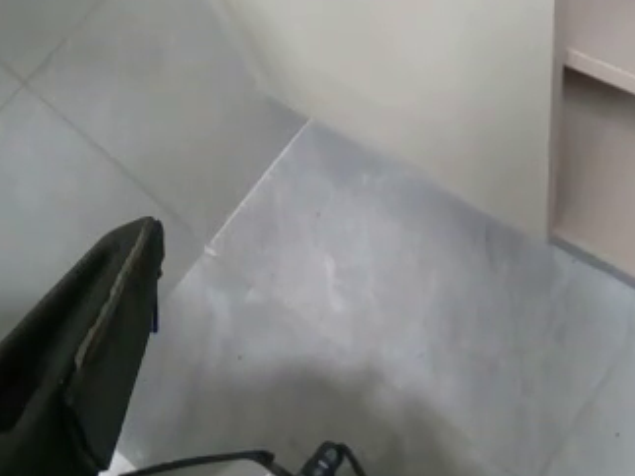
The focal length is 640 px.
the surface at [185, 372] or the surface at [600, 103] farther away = surface at [185, 372]
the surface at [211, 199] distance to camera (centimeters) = 89
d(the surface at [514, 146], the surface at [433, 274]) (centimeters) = 37
